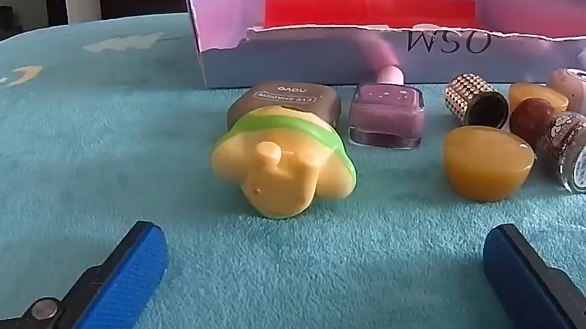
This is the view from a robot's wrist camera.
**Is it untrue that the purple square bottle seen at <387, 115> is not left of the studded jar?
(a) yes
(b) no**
(a)

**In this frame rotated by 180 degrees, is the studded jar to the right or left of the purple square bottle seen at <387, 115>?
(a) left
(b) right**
(a)

